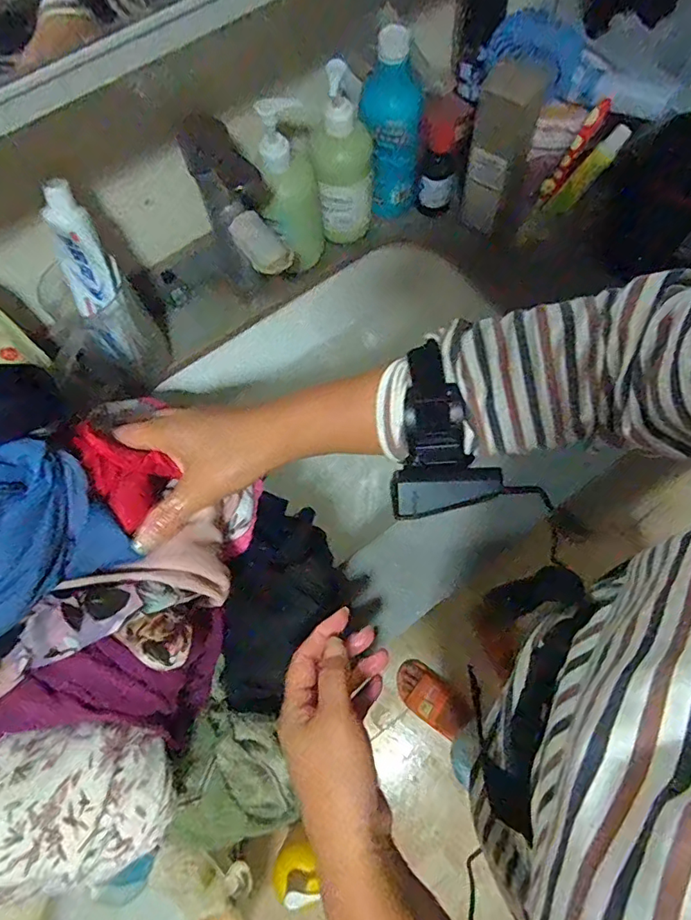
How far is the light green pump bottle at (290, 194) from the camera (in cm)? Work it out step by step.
Opposite edges: (276, 98), (301, 271)
Real span ≈ 18.3 cm
Span in the image = √((301 - 276)² + (271 - 98)²) = 175 px
Focal length ≈ 510 px
Distance = focal length · real span / span in the image = 510 · 18.3 / 175 = 53.3 cm
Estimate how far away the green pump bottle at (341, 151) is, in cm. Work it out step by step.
Opposite edges: (339, 58), (339, 244)
Real span ≈ 19.8 cm
Span in the image = 244 - 58 = 186 px
Distance = focal length · real span / span in the image = 510 · 19.8 / 186 = 54.3 cm
